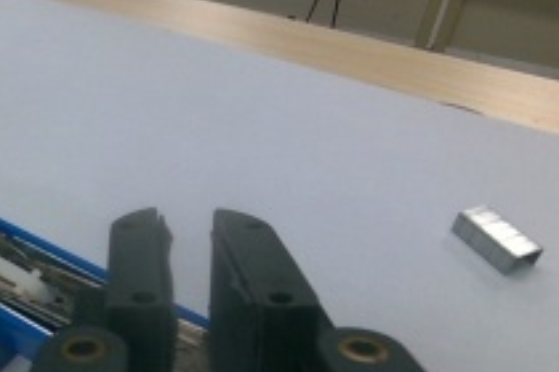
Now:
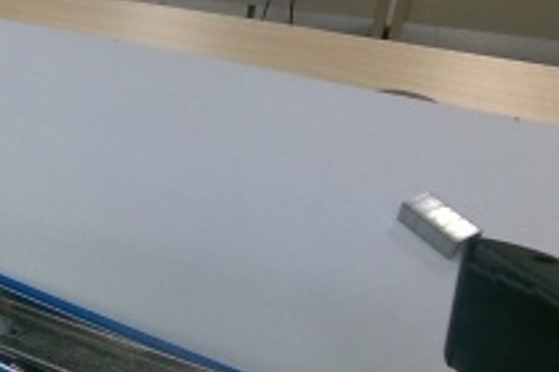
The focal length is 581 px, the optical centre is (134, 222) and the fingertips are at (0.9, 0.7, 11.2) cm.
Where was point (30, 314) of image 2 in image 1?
[75, 283]
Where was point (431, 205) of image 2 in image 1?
[488, 219]
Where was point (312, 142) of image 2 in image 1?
[365, 146]
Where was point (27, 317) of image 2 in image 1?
[73, 286]
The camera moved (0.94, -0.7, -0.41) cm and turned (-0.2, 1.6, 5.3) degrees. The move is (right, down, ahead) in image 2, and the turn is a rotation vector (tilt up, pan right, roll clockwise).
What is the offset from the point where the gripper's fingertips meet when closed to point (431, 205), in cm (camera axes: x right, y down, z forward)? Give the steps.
Match in image 1: (488, 219)
Lens distortion: small
Without the rotation = (488, 219) rotated by (0.2, -1.6, -5.3) degrees = (464, 186)
Disparity in x = 464 - 431 = 33 px
Pixels from centre = 464 - 134 = 330 px
Depth = (focal length * move right - pixels from centre * move ahead) / disparity = (581 * 0.94 - 330 * (-0.41)) / 33 = (546.14 - (-135.3)) / 33 = 681.44 / 33 = 20.6 cm
Right of the camera = (x - centre x) * depth / focal length = (431 - 134) * 20.6 / 581 = 10.5 cm
Down from the camera = (y - centre y) * depth / focal length = (205 - 222) * 20.6 / 581 = -0.6 cm
From the fingertips = (right, down, depth) - fingertips = (10.5, -0.6, 20.6) - (0.9, 0.7, 11.2) = (9.6, -1.3, 9.4) cm
Between the fingers? no
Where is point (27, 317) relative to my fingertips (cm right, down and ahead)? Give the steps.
Match in image 1: (73, 286)
Lens distortion: small
Without the rotation = (73, 286) rotated by (0.2, -1.6, -5.3) degrees = (63, 290)
Disparity in x = 63 - 27 = 36 px
Pixels from centre = 63 - 134 = -71 px
Depth = (focal length * move right - pixels from centre * move ahead) / disparity = (581 * 0.94 - (-71) * (-0.41)) / 36 = (546.14 - 29.11) / 36 = 517.03 / 36 = 14.4 cm
Right of the camera = (x - centre x) * depth / focal length = (27 - 134) * 14.4 / 581 = -2.7 cm
Down from the camera = (y - centre y) * depth / focal length = (317 - 222) * 14.4 / 581 = 2.4 cm
From the fingertips = (right, down, depth) - fingertips = (-2.7, 2.4, 14.4) - (0.9, 0.7, 11.2) = (-3.6, 1.7, 3.2) cm
Between the fingers? no
